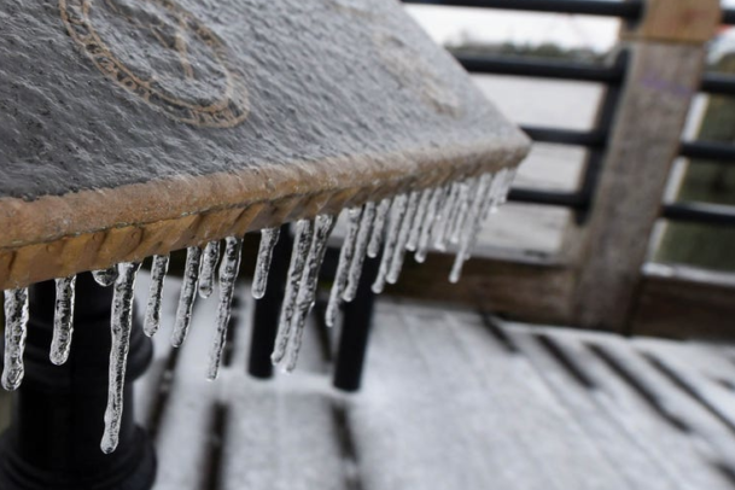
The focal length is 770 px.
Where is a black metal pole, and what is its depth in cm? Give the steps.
Position in the image: (269, 309)
Edge pixels: (256, 378), (287, 225)
Apparent span = sqrt((287 - 256)**2 + (378 - 225)**2) = 156 px
True span ~ 32.5 cm
Depth = focal length * true span / apparent span = 770 * 32.5 / 156 = 160.4 cm
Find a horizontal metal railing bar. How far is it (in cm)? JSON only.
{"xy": [520, 3], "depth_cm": 194.3}
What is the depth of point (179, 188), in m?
0.530
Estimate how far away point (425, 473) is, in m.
1.440
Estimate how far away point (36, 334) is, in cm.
79.7
